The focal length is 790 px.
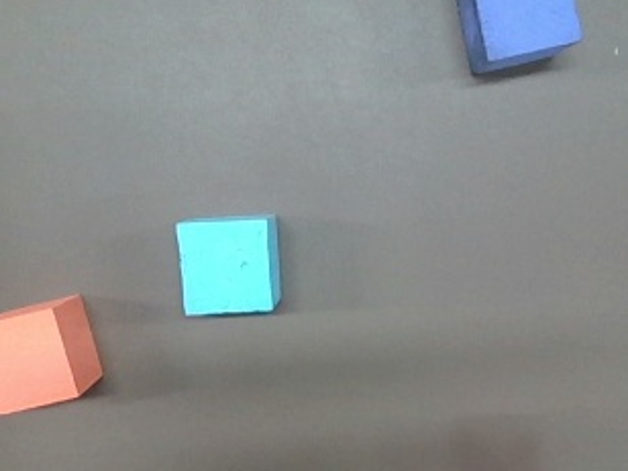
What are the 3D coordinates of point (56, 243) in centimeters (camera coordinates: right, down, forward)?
(-18.4, 0.7, 57.2)

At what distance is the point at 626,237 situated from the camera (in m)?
0.56

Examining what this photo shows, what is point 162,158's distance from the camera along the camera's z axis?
1.858 ft

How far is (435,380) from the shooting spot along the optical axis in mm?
572

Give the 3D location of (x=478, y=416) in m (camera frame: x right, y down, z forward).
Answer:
(0.122, 0.135, 0.573)

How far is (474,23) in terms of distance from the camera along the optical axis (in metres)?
0.52

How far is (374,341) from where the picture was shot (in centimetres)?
57.1

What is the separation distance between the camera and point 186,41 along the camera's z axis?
0.56 m

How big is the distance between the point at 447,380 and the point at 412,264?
3.54 inches

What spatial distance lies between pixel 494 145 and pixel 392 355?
0.541 feet

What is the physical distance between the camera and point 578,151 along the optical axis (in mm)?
558

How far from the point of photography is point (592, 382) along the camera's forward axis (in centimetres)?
56.9

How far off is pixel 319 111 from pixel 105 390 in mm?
255

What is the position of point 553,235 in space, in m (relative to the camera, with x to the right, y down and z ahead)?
(0.171, 0.001, 0.563)

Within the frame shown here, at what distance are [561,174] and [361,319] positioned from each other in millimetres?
173

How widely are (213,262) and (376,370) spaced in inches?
5.96

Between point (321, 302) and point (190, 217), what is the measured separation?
111 millimetres

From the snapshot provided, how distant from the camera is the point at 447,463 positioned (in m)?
0.58
